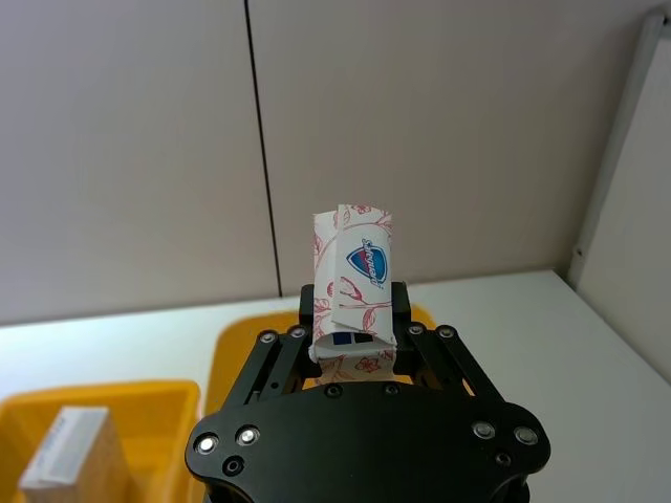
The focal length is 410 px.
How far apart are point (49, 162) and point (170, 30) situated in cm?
19.5

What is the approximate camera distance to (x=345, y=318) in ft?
0.458

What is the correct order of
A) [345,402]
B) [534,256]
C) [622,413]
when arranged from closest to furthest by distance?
[345,402] → [622,413] → [534,256]

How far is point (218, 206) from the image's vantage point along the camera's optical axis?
510mm

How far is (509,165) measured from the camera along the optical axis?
516 millimetres

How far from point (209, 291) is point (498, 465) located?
525mm

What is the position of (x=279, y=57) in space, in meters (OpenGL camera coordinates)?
(-0.061, 0.203, -0.431)

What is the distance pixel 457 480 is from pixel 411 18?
0.441 m

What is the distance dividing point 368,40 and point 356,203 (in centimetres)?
19.0

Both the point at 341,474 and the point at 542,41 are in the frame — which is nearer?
the point at 341,474

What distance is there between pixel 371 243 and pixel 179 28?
0.378 meters

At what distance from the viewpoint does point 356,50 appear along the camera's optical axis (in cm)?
43.4

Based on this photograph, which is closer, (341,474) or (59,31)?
(341,474)

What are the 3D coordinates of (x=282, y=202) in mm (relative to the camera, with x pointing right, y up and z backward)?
(-69, 60, -519)

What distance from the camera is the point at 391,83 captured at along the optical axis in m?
0.454

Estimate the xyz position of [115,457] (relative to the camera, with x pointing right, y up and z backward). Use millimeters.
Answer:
(-180, -169, -332)

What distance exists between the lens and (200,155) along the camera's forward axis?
1.550 feet

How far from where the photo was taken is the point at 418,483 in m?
0.094

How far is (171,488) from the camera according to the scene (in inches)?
11.94

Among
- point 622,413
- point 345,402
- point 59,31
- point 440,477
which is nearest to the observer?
point 440,477

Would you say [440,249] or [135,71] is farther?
[440,249]

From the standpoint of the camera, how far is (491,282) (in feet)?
2.023

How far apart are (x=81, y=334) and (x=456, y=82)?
0.551 m
